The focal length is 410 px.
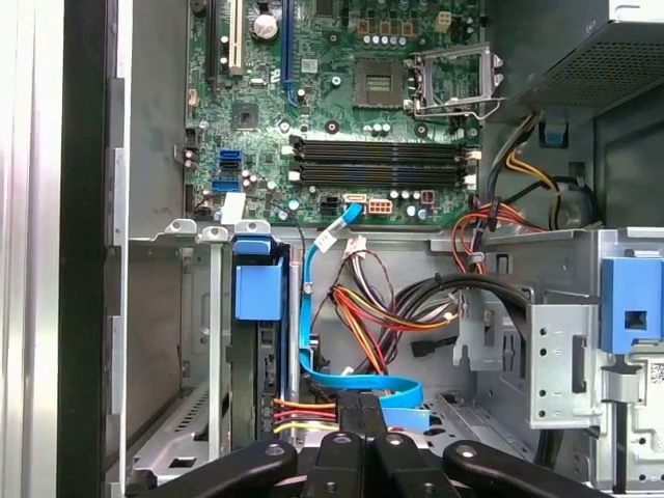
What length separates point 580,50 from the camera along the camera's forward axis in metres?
0.233

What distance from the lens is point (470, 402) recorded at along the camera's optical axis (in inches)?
13.78

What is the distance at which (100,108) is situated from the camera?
180mm

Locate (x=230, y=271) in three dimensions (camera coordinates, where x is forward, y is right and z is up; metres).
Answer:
(0.206, -0.051, -0.008)

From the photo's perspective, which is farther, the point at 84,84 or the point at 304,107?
the point at 304,107

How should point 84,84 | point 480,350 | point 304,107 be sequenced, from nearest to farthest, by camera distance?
point 84,84
point 480,350
point 304,107

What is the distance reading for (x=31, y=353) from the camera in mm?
347

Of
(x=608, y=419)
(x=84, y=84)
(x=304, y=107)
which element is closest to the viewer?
(x=84, y=84)

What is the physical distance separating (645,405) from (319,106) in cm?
29.5

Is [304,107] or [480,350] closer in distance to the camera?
[480,350]

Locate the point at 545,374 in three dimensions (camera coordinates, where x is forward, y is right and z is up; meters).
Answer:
(0.199, 0.104, -0.058)

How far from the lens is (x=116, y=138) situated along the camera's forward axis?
185 mm

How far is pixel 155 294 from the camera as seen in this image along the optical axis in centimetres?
28.5

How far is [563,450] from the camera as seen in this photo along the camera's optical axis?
222 mm

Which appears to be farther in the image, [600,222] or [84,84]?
[600,222]

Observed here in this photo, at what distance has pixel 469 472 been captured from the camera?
0.101 m

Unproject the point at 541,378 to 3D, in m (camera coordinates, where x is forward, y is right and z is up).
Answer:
(0.198, 0.102, -0.060)

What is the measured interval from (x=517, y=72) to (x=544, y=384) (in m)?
0.224

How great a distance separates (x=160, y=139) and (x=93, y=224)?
0.411 feet

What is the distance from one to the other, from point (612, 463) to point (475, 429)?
0.316ft

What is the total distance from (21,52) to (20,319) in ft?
0.747

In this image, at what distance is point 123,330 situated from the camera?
0.186 metres

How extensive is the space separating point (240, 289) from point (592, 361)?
0.176 m
